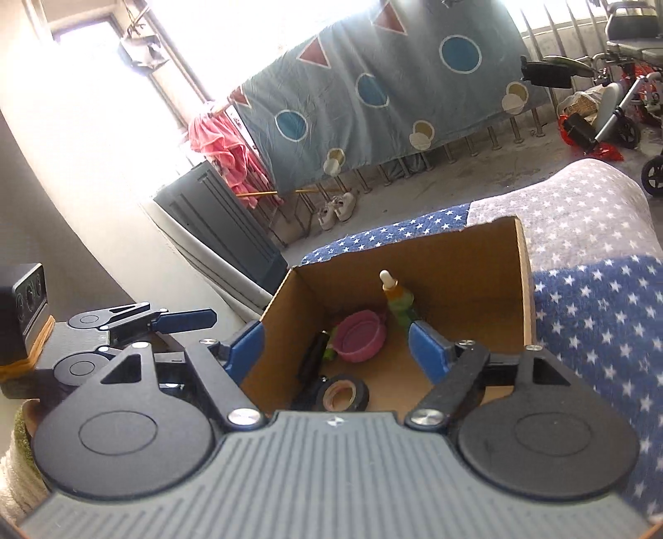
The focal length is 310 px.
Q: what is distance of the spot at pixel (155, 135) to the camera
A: Maybe 2.114 m.
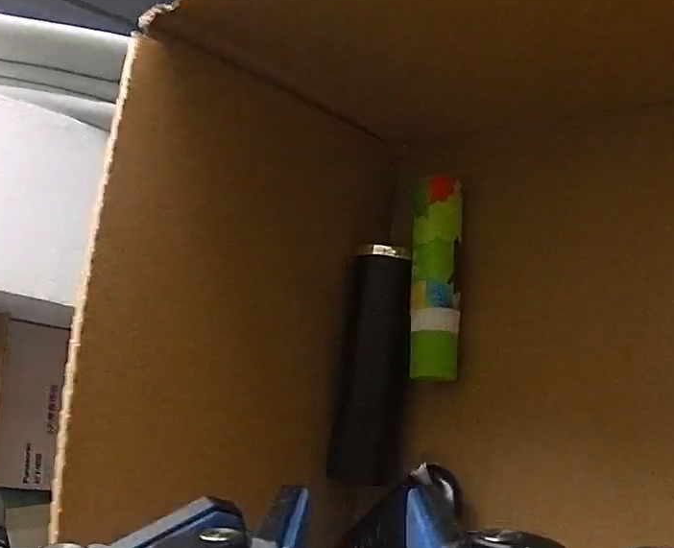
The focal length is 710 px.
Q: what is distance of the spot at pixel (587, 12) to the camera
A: Maybe 0.194 m.
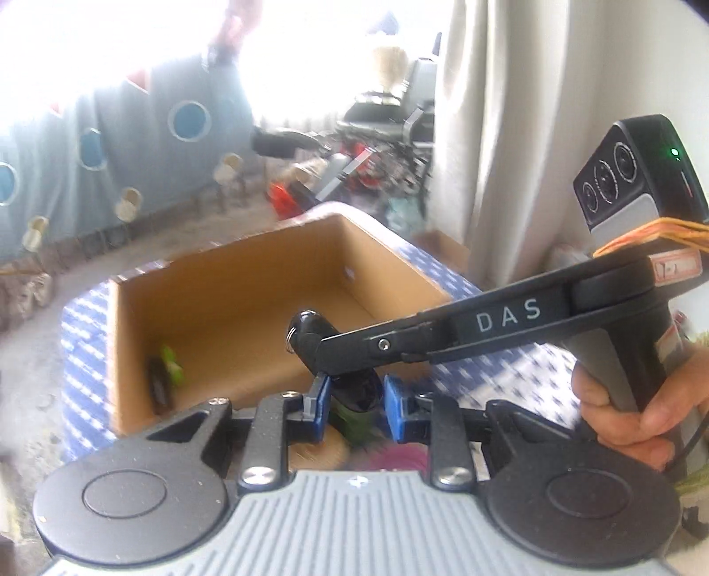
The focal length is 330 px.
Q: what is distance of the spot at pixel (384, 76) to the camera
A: Maybe 1.847 m.
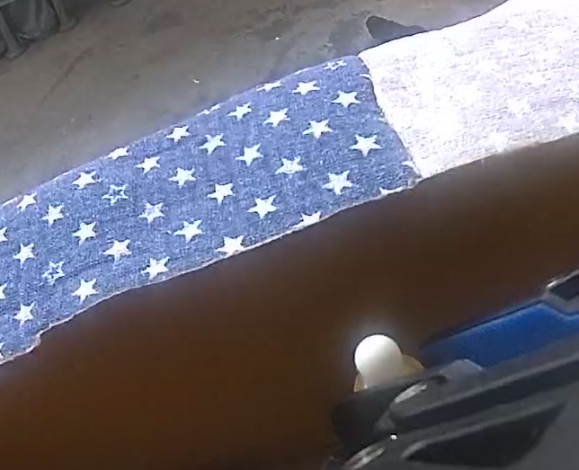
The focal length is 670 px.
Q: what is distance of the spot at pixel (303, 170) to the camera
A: Maybe 0.328 m.
